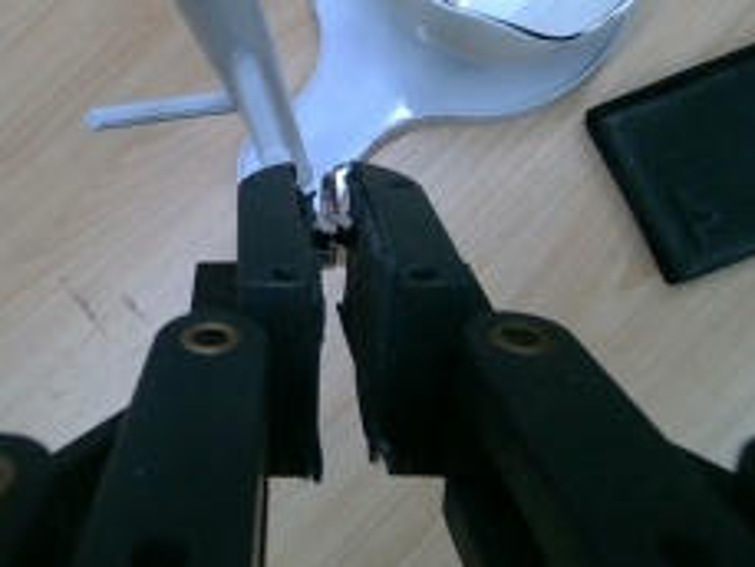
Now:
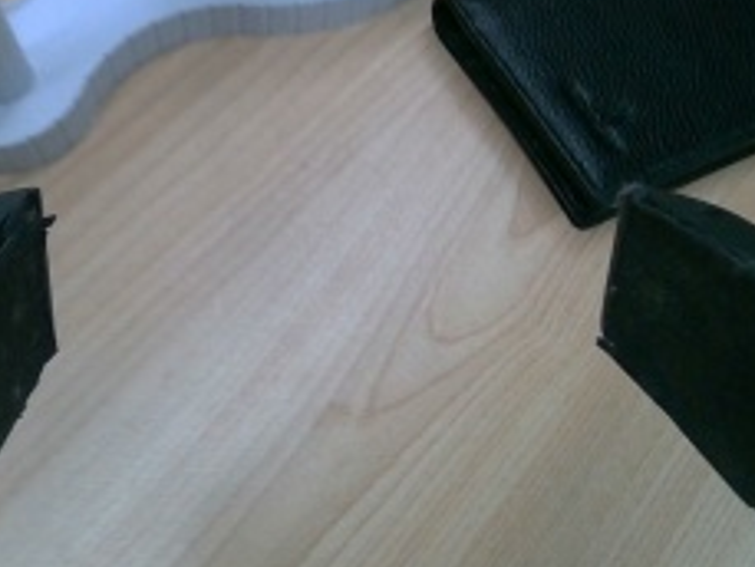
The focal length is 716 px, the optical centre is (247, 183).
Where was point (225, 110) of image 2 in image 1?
[436, 187]
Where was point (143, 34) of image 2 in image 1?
[382, 134]
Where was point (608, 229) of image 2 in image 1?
[688, 286]
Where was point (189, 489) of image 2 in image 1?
hidden
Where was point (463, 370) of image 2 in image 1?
hidden
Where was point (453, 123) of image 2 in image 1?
[592, 202]
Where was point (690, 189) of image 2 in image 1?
[750, 258]
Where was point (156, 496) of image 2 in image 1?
hidden
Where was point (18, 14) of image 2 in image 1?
[294, 117]
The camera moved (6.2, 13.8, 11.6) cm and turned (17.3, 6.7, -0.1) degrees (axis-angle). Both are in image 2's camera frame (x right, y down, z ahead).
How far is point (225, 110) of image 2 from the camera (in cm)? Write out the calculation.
Match in image 1: (436, 187)
Lens distortion: small
With the camera's turn undone = (436, 187) rotated by (-17.3, -6.7, 0.1) degrees = (355, 408)
Disparity in y = 408 − 110 = 298 px
Pixels from centre = 408 − 183 = 225 px
Depth = (focal length × move down − pixels from centre × move ahead) ÷ disparity = (716 × 13.8 − 225 × 11.6) ÷ 298 = (9880.8 − 2610) ÷ 298 = 7270.8 ÷ 298 = 24.4 cm
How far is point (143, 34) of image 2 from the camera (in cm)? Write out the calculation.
Match in image 1: (382, 134)
Lens distortion: small
With the camera's turn undone = (382, 134) rotated by (-17.3, -6.7, 0.1) degrees = (298, 353)
Disparity in y = 353 − 34 = 319 px
Pixels from centre = 353 − 183 = 170 px
Depth = (focal length × move down − pixels from centre × move ahead) ÷ disparity = (716 × 13.8 − 170 × 11.6) ÷ 319 = (9880.8 − 1972) ÷ 319 = 7908.8 ÷ 319 = 24.8 cm
